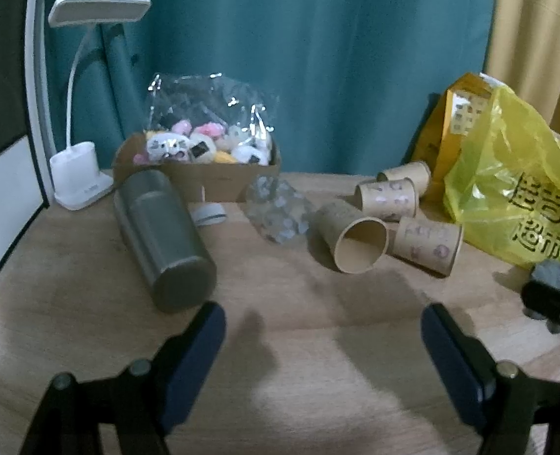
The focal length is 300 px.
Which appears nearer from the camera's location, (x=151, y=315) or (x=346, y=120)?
(x=151, y=315)

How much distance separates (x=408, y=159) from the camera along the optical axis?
0.564 m

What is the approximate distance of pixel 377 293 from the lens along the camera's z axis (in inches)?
12.87

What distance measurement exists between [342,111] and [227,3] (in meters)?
0.288

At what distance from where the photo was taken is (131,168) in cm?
39.2

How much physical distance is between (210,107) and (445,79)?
1.386 ft

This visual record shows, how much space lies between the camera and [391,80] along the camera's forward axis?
1.501 feet

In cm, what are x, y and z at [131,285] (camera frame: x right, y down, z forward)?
(-16.8, 6.3, 30.6)

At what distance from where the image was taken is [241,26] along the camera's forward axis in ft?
1.326

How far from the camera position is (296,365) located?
248 mm

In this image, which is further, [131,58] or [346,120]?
[346,120]

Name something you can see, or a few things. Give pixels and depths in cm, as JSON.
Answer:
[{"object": "white desk lamp", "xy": [76, 173], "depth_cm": 41.3}, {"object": "grey steel flask", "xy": [162, 239], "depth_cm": 26.3}]

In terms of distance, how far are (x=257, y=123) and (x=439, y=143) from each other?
0.322 metres

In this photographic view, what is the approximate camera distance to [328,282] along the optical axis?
0.339 m

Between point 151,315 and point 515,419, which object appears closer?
point 515,419

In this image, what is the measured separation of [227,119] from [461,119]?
404 millimetres

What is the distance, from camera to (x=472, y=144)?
386mm

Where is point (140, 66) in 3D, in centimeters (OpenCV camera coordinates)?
(-24.1, -26.3, 41.2)
